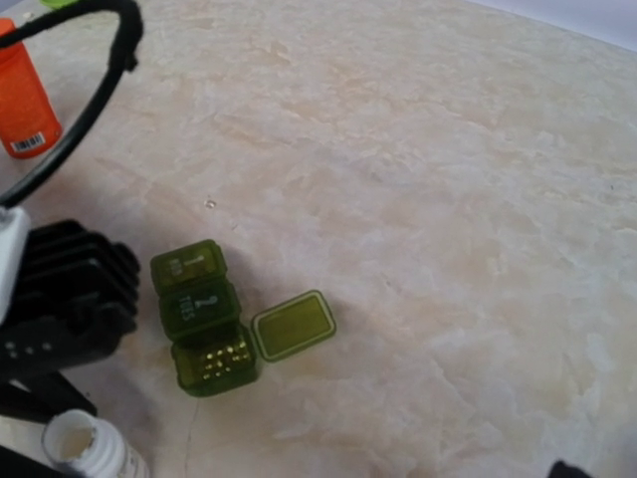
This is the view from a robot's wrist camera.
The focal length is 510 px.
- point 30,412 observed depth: 200 mm
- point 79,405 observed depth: 202 mm
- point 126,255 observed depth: 134 mm
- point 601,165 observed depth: 355 mm
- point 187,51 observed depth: 488 mm
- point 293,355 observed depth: 250 mm
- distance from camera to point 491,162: 361 mm
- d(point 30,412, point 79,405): 24 mm
